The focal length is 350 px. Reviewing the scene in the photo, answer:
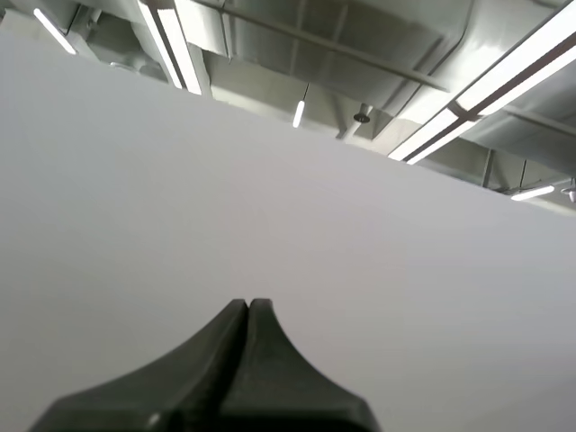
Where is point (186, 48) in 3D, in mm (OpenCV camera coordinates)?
(-699, -1157, 2336)

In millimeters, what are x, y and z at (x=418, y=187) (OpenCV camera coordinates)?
(152, -38, 411)

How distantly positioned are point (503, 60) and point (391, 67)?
0.680m

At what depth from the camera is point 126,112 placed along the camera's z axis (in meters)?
0.390

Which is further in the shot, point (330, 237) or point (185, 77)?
point (185, 77)

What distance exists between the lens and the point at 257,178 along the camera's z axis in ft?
1.272

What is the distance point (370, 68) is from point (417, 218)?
207.1 centimetres

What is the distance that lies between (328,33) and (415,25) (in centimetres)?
49.5

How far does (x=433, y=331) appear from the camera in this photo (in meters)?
0.398

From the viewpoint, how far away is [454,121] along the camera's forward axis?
214.3 centimetres

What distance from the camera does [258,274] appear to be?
1.238ft

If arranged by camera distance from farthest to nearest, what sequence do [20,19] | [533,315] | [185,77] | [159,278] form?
[20,19] → [185,77] → [533,315] → [159,278]

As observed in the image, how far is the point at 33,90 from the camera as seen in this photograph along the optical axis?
0.389 metres

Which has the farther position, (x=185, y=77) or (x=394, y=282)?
(x=185, y=77)

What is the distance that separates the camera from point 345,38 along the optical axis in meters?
2.016

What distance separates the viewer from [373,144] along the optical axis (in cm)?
399.4

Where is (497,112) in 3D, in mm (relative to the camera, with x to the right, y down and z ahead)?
(1306, -674, 2183)

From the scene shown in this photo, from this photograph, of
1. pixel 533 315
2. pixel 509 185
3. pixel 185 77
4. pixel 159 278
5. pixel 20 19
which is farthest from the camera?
pixel 509 185

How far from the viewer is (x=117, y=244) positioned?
1.211ft

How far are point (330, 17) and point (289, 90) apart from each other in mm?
1623

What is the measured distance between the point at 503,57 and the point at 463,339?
165.3cm

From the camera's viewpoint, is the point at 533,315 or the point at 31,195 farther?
the point at 533,315

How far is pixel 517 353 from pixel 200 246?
0.387 metres
